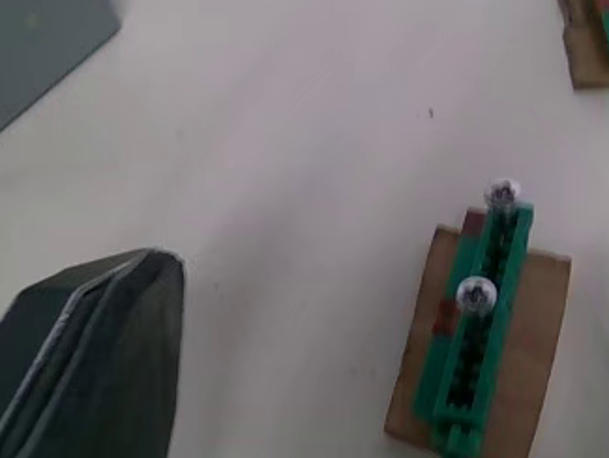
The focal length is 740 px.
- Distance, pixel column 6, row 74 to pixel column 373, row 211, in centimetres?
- The distance separating pixel column 6, row 74 and pixel column 373, row 211 is roughly 8.2 centimetres.
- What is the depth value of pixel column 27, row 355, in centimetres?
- Relative to the camera, pixel column 27, row 355 sits at a depth of 6.6 centimetres.
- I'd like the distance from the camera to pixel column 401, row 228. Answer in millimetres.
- Looking through the camera, pixel column 401, row 228 is about 136 millimetres away.
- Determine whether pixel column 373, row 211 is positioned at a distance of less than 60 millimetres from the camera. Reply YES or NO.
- NO
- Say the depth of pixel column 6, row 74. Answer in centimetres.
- From the lens, pixel column 6, row 74 is about 15.6 centimetres away.
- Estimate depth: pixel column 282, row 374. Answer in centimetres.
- The camera sees pixel column 282, row 374 at a depth of 12.3 centimetres.
